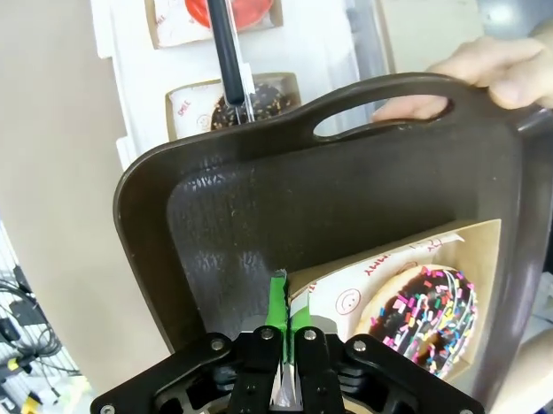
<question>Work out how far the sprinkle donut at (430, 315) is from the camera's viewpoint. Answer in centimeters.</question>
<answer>About 15.8 cm</answer>
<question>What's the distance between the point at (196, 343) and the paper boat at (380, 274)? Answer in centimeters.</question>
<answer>About 9.9 cm</answer>
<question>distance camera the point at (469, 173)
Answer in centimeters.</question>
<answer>About 19.3 cm</answer>
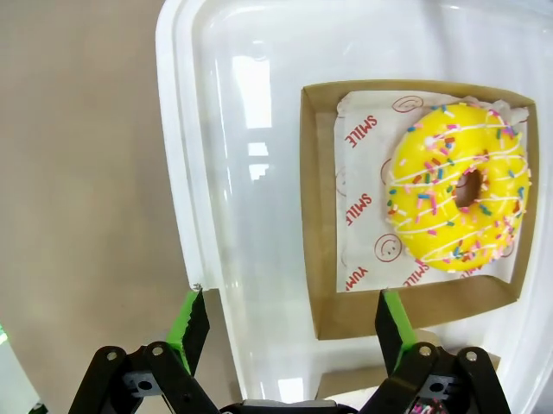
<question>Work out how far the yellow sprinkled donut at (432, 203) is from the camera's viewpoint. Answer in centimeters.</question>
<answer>About 14.2 cm</answer>
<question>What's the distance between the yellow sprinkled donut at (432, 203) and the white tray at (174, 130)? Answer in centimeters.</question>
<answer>About 13.3 cm</answer>
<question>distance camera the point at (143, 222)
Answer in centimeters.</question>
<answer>About 18.4 cm</answer>
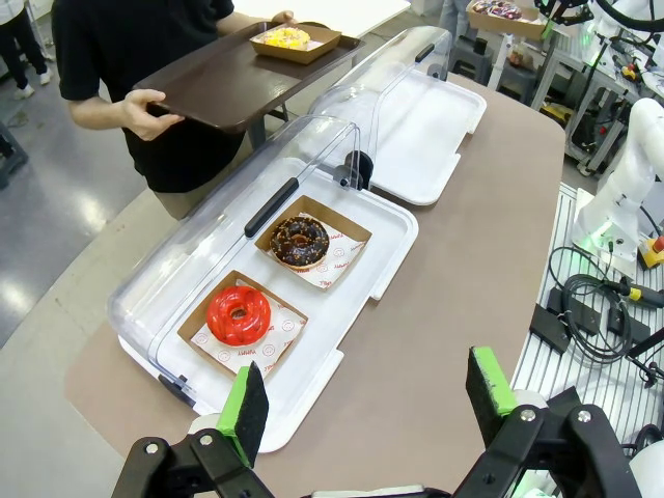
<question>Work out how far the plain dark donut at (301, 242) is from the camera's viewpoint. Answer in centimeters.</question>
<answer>About 59.3 cm</answer>
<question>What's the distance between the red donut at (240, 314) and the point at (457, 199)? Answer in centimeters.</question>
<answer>About 45.7 cm</answer>
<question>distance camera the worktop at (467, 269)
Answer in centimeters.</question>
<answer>About 61.8 cm</answer>
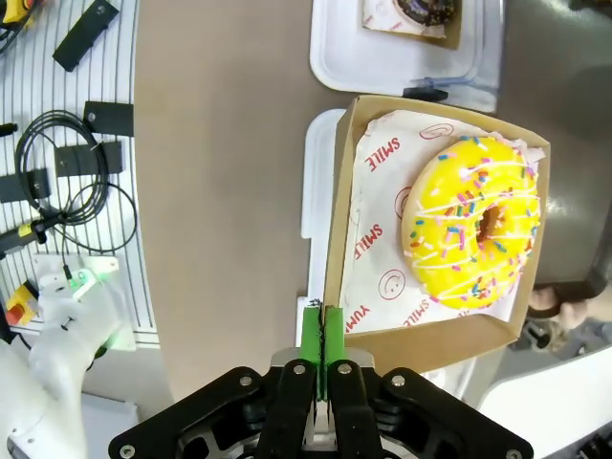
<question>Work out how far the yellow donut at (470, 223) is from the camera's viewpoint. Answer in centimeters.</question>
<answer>About 15.2 cm</answer>
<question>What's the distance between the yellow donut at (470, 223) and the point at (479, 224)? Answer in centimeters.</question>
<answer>About 2.0 cm</answer>
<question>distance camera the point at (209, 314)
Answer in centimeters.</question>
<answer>About 54.5 cm</answer>
